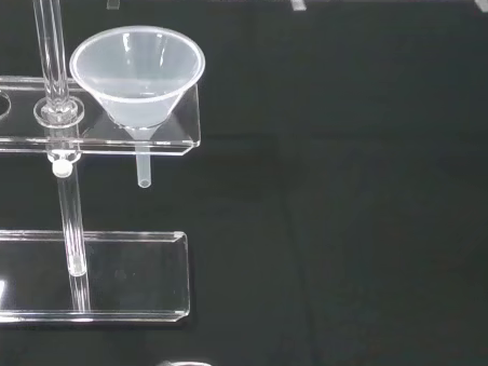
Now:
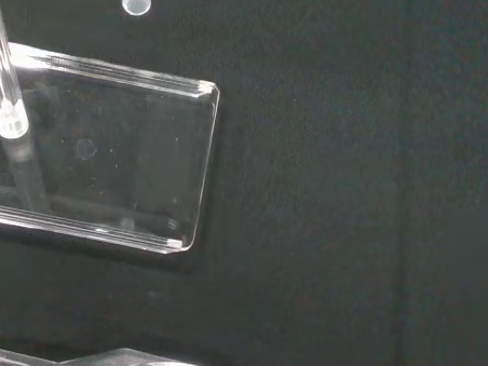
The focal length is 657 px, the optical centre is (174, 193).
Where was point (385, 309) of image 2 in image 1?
[303, 326]
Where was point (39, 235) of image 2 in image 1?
[103, 324]
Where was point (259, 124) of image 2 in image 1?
[212, 248]
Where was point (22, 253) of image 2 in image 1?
[96, 333]
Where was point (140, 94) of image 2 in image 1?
[143, 244]
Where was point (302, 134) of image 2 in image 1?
[237, 248]
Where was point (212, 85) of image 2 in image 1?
[181, 233]
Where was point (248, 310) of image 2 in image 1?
[228, 340]
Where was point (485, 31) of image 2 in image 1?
[325, 182]
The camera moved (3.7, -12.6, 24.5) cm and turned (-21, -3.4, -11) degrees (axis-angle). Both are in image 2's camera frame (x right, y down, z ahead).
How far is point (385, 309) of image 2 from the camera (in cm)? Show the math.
In image 1: (303, 326)
Lens distortion: small
With the camera's turn undone = (303, 326) rotated by (21, 3.4, 11) degrees = (338, 110)
Shift in y = 110 − 309 = -199 px
Pixels from centre = 110 − 193 = -83 px
Depth = (focal length × move down − pixels from centre × move ahead) ÷ shift = (657 × (-12.6) − (-83) × 24.5) ÷ (-199) = (-8278.2 − (-2033.5)) ÷ (-199) = -6244.7 ÷ (-199) = 31.4 cm
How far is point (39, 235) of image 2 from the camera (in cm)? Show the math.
In image 1: (103, 324)
Lens distortion: small
With the camera's turn undone = (103, 324) rotated by (21, 3.4, 11) degrees = (142, 70)
Shift in y = 70 − 235 = -165 px
Pixels from centre = 70 − 193 = -123 px
Depth = (focal length × move down − pixels from centre × move ahead) ÷ shift = (657 × (-12.6) − (-123) × 24.5) ÷ (-165) = (-8278.2 − (-3013.5)) ÷ (-165) = -5264.7 ÷ (-165) = 31.9 cm
